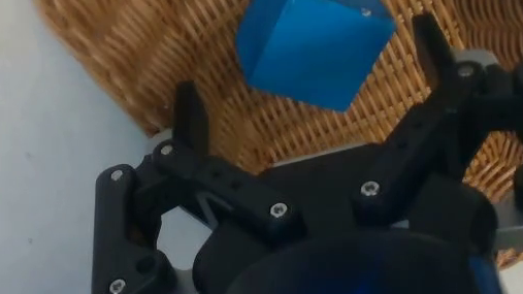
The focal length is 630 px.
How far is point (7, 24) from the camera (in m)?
0.320
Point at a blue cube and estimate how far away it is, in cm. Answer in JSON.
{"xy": [315, 30], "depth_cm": 26.2}
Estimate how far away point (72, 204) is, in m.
0.394
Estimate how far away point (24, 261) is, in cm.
41.8
